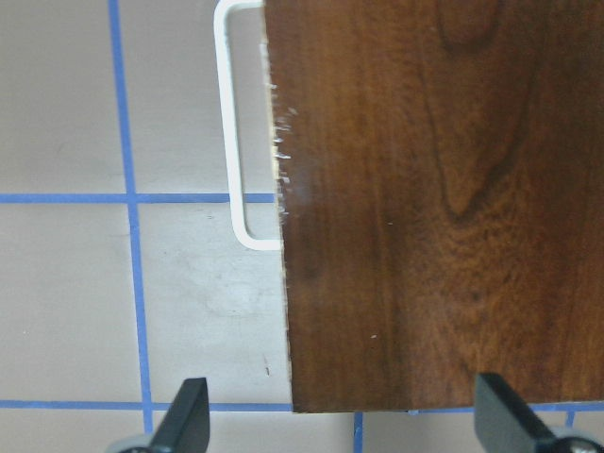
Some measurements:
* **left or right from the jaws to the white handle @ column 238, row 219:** Left
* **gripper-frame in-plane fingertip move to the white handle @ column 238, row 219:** Left by 0.06m and up by 0.05m
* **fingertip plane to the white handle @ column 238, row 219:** 0.15m
